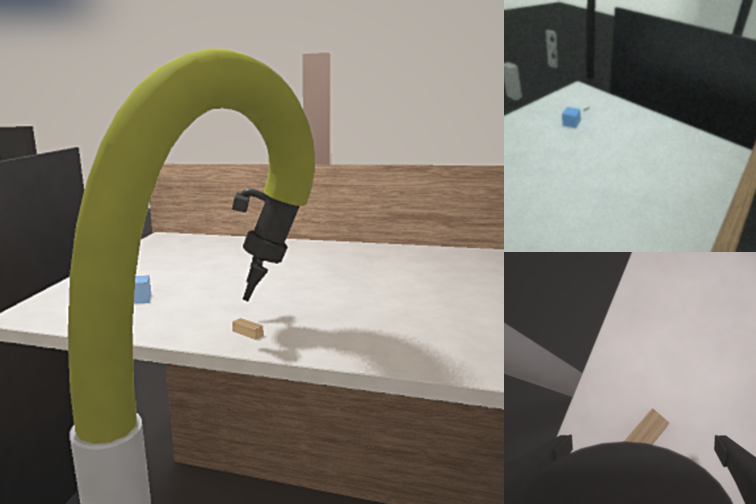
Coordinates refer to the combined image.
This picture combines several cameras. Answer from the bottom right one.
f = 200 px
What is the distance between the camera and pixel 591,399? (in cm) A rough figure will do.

24 cm

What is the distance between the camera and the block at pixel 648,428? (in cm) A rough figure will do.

20 cm

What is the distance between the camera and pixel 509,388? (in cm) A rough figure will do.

126 cm

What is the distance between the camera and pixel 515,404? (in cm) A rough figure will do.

123 cm

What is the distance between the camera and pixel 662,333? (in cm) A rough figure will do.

24 cm

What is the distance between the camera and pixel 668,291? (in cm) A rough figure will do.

25 cm

